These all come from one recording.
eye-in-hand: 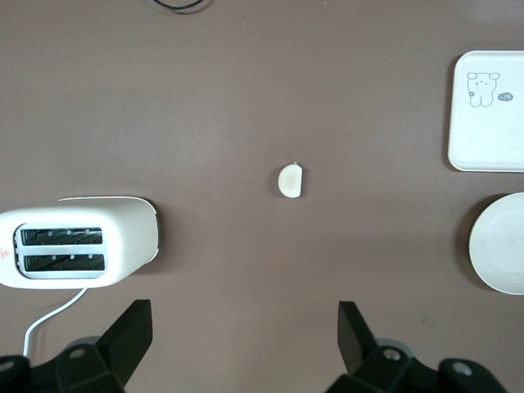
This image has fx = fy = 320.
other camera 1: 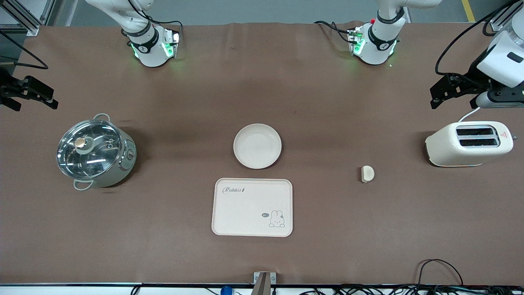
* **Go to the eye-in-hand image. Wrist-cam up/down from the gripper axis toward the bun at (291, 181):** Up
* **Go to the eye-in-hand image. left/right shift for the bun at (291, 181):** 5.9 centimeters right
